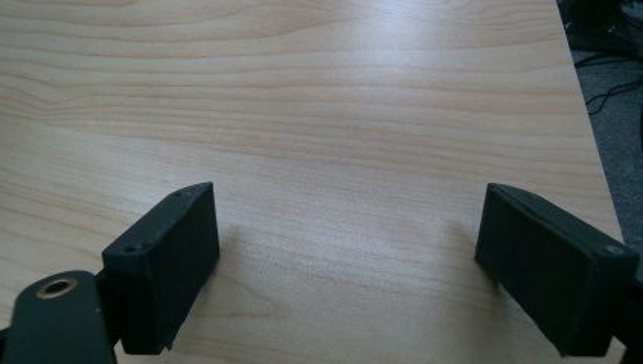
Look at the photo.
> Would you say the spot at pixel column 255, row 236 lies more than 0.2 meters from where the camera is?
No.
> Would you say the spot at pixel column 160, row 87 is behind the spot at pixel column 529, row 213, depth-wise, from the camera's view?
Yes.
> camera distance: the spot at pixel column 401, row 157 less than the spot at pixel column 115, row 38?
Yes.
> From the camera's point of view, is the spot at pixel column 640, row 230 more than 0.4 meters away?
Yes.
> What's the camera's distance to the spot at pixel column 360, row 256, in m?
0.103 meters or so.
